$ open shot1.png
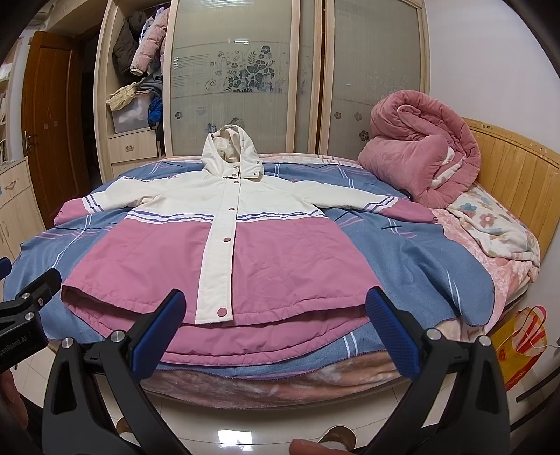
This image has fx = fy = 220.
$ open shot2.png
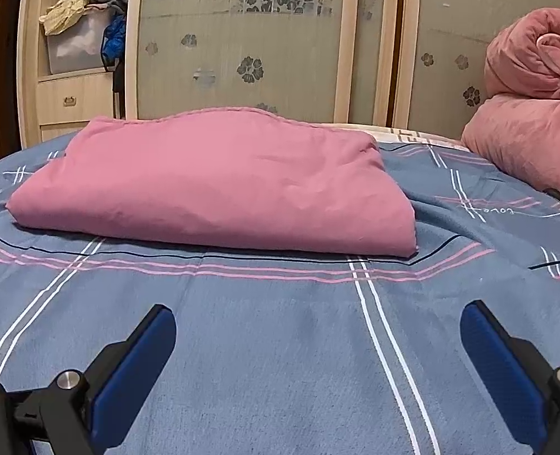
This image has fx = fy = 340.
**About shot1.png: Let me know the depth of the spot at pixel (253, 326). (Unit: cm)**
28.3

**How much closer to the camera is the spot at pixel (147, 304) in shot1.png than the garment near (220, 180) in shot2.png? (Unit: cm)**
11.8

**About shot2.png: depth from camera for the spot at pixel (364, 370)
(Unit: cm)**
22.8

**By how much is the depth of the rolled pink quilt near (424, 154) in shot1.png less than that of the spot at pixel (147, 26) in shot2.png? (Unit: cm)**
29.8

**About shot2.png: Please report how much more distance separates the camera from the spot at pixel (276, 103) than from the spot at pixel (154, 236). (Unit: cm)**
76.9

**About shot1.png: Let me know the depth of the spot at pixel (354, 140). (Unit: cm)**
129.9

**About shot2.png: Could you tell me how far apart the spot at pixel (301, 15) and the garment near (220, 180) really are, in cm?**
91.5

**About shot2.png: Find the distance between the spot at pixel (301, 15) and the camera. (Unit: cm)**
99.7

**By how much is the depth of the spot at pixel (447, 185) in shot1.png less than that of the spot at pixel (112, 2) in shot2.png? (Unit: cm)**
30.4

